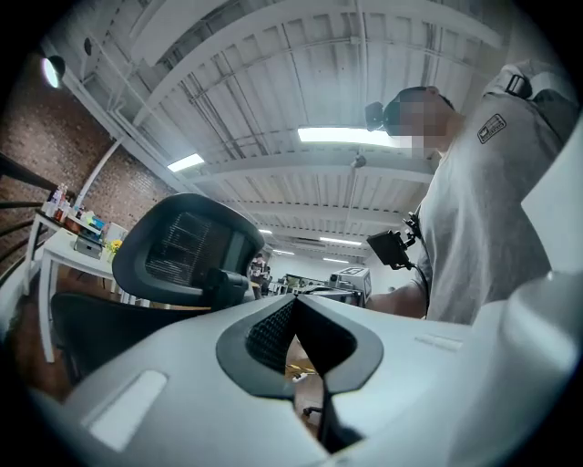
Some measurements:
(1) Which object lies further away from the lens, the point at (205, 180) or the point at (305, 263)?
Solution: point at (305, 263)
(2) Looking at this photo, is the point at (288, 178) farther from the camera than the point at (218, 185)?
Solution: no
(3) Seen from the camera, which is farther off, the point at (268, 207) or the point at (226, 177)?
Solution: point at (268, 207)
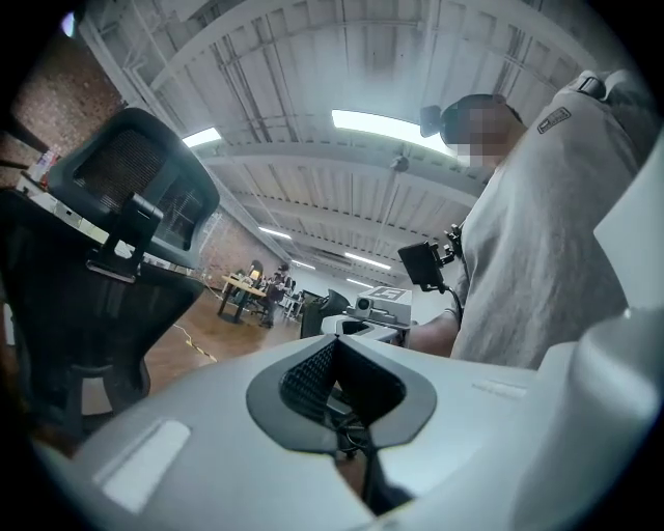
(4) Which object lies further away from the lens, the point at (258, 320) or the point at (411, 203)?
Solution: point at (258, 320)
(5) Looking at this photo, is the point at (220, 215) farther from the camera than the point at (453, 169)?
Solution: yes
(6) Seen from the camera, which is farther off, the point at (236, 326) or the point at (198, 314)?
Solution: point at (236, 326)
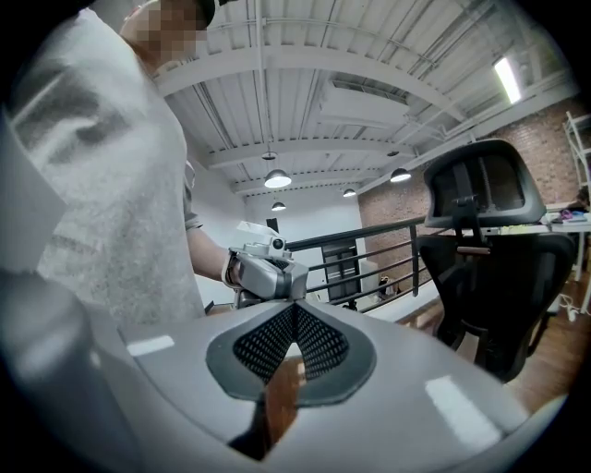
(7) Which object lies further away from the lens, the point at (280, 108) or the point at (220, 151)?
Solution: point at (220, 151)
(8) Looking at this photo, is the point at (331, 111) farther from the camera than the point at (375, 129)?
Solution: no
(9) Seen from the camera, which is farther off, the point at (235, 112) or the point at (324, 278)?
Solution: point at (324, 278)
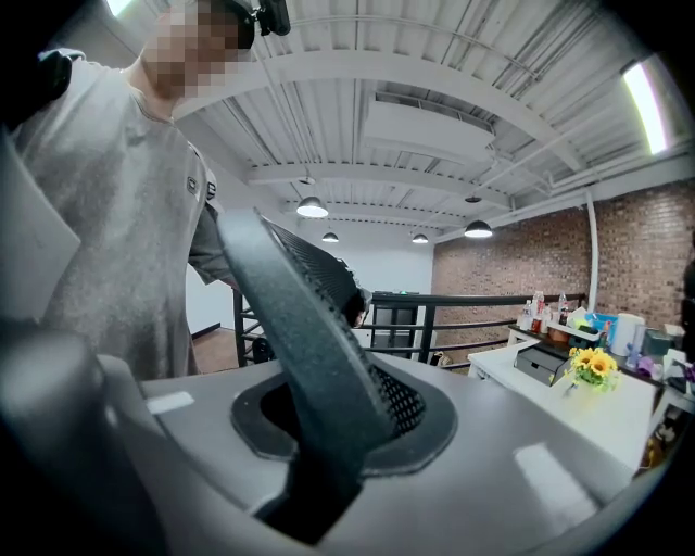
(10) Which object lies further away from the lens, the point at (370, 214) or the point at (420, 272)?
Solution: point at (420, 272)
(11) Looking at this photo, is the point at (407, 146) farther from the camera than the point at (299, 185)?
Solution: no
